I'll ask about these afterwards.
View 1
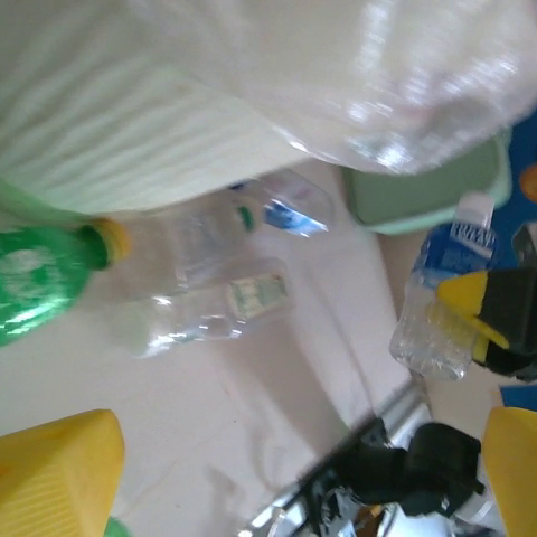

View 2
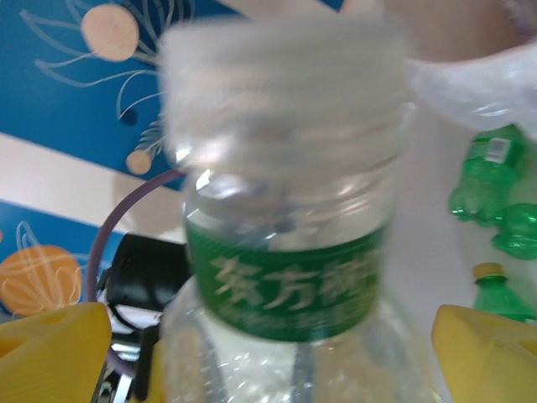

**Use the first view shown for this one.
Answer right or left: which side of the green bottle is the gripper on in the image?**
Right.

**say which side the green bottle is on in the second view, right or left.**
Right.

